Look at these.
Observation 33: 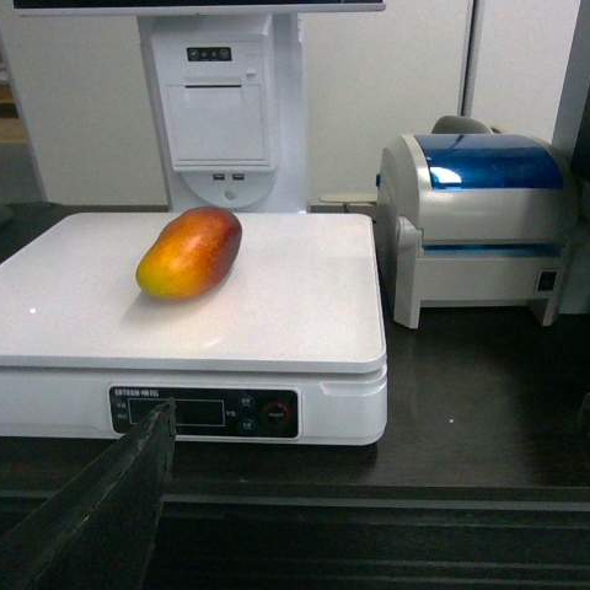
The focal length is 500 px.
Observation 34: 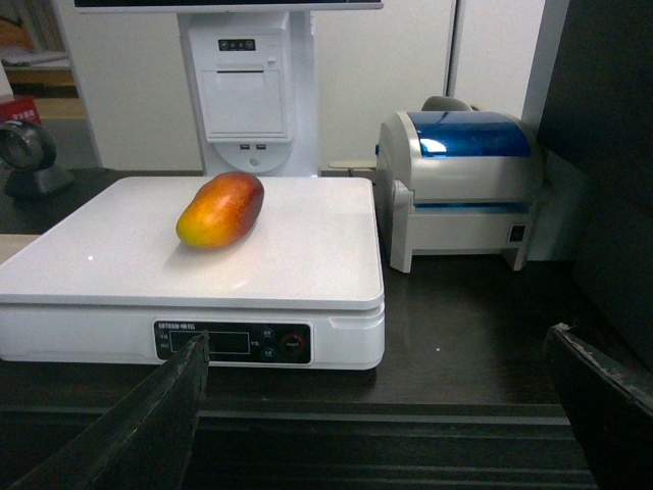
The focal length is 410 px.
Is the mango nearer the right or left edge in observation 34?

Left

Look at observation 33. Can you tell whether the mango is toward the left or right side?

Left

